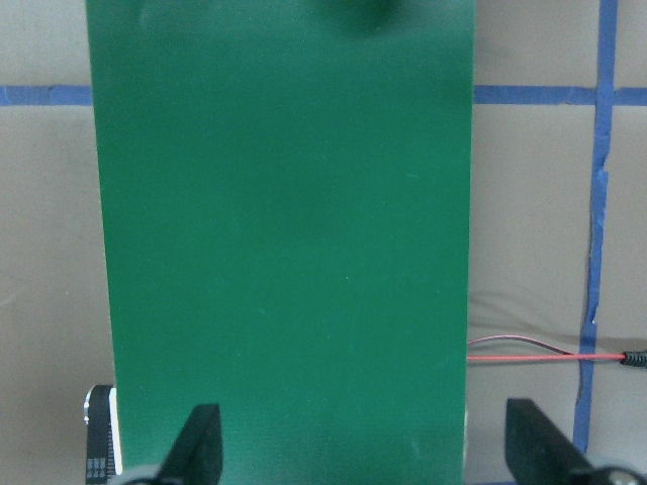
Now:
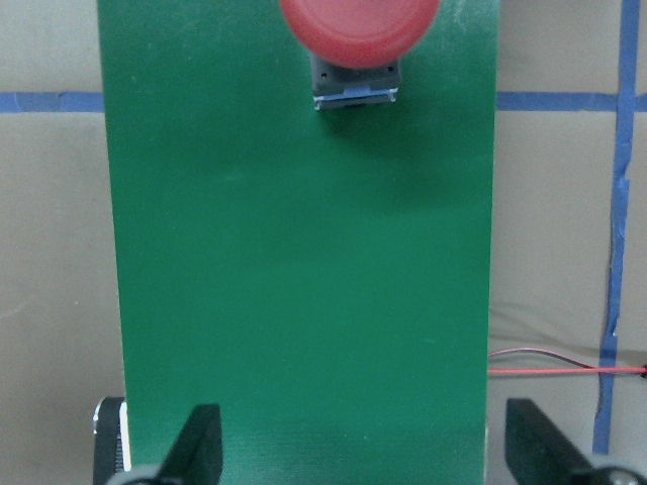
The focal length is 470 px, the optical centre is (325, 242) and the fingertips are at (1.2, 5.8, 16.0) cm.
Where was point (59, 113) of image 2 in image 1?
[48, 107]
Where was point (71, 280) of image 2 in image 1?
[62, 270]
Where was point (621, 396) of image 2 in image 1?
[600, 383]
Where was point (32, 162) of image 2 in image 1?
[23, 154]
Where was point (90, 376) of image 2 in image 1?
[81, 364]
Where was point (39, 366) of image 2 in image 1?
[31, 354]
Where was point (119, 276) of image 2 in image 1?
[109, 266]
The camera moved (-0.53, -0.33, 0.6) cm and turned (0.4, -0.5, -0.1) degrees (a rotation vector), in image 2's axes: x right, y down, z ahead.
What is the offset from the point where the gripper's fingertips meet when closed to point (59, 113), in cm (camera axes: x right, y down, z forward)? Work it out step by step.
Same point in image 1: (48, 107)
Lens distortion: small
Corrected for the turn = (48, 107) rotated by (-0.4, 0.5, 0.1) degrees = (54, 111)
Parallax in x = 54 - 59 = -5 px, too small to triangulate
Depth by eye ≈ 24.5 cm
Right of the camera = (x - centre x) × depth / focal length = (59 - 325) × 24.5 / 470 = -13.9 cm
Down from the camera = (y - centre y) × depth / focal length = (113 - 242) × 24.5 / 470 = -6.7 cm
Offset = (right, down, depth) - fingertips = (-13.9, -6.7, 24.5) - (1.2, 5.8, 16.0) = (-15.1, -12.5, 8.5) cm
Would the fingertips close on that exact spot? no
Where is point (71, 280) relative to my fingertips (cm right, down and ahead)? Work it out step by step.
Same point in image 1: (62, 270)
Lens distortion: small
Corrected for the turn = (62, 270) rotated by (-0.4, 0.5, 0.1) degrees = (67, 273)
Parallax in y = 273 - 280 = -7 px, too small to triangulate
Depth by eye ≈ 25.6 cm
Right of the camera = (x - centre x) × depth / focal length = (71 - 325) × 25.6 / 470 = -13.8 cm
Down from the camera = (y - centre y) × depth / focal length = (280 - 242) × 25.6 / 470 = 2.1 cm
Offset = (right, down, depth) - fingertips = (-13.8, 2.1, 25.6) - (1.2, 5.8, 16.0) = (-15.0, -3.7, 9.6) cm
Would the fingertips close on that exact spot? no
